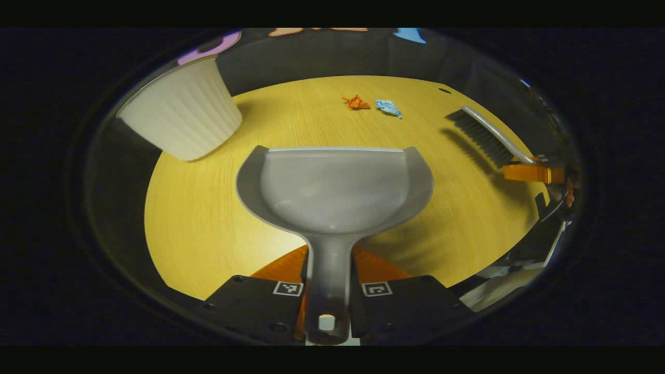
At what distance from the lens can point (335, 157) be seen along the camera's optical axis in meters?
0.179

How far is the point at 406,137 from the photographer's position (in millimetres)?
218

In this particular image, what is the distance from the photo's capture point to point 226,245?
160mm

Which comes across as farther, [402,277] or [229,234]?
[229,234]

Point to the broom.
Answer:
(486, 136)

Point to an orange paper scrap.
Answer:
(356, 102)

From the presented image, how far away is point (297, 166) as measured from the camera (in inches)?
7.03

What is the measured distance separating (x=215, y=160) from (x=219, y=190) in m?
0.075

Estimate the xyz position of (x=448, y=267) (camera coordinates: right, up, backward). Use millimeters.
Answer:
(126, -95, -127)

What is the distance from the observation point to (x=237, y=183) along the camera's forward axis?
0.133 meters

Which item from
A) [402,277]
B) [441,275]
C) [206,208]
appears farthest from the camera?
[206,208]

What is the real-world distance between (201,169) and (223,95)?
148 millimetres

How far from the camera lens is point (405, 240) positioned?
14.9cm

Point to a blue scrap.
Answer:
[389, 107]

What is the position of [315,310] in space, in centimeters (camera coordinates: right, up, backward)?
(-1.0, -8.3, -7.5)

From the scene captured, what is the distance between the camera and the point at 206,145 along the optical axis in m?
0.205

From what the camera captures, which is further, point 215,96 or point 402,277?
point 215,96

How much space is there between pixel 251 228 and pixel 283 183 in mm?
71

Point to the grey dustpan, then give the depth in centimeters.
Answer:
(335, 187), 16.6 centimeters

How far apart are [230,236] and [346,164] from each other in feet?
0.545

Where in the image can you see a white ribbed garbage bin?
(182, 116)

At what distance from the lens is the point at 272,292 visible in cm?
6.1
